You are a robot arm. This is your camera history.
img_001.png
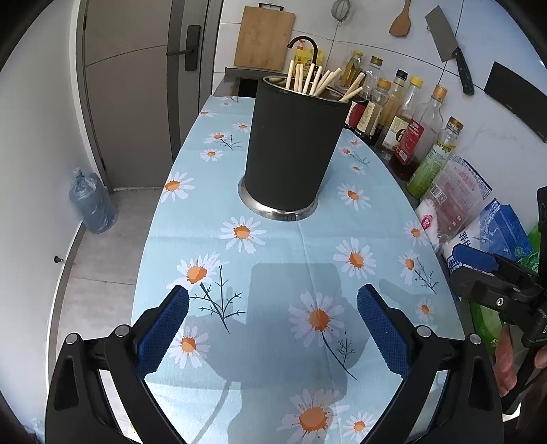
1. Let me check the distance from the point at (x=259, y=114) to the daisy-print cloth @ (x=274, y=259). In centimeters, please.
16.3 cm
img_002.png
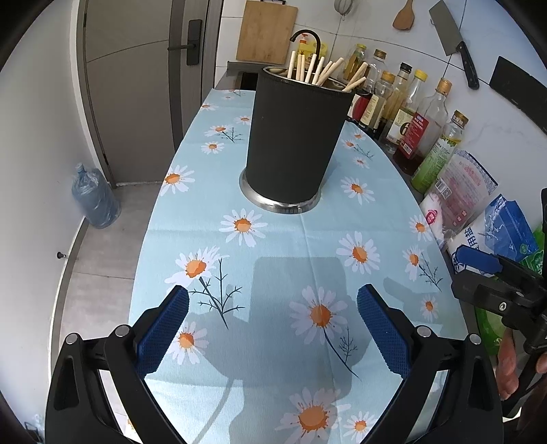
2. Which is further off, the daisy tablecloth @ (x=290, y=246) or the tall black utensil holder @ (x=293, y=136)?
The daisy tablecloth
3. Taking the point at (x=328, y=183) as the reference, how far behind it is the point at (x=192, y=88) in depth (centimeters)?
61.6 cm
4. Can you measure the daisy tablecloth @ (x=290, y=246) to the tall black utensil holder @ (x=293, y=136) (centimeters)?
12.2 cm
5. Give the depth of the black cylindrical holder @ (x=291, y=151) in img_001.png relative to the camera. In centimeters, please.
21.1 cm
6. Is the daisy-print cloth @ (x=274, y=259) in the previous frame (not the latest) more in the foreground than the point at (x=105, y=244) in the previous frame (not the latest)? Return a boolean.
True
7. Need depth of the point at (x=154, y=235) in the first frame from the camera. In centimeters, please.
22.6 cm
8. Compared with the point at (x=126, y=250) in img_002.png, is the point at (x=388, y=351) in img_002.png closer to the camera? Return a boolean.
True
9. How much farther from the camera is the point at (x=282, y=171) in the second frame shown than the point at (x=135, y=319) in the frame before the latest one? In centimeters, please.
7.3 cm
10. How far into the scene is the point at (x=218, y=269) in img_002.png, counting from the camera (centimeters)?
20.9 cm
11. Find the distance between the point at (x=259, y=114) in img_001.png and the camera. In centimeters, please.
20.3 cm
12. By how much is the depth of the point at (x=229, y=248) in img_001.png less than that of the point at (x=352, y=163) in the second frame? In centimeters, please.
15.3 cm
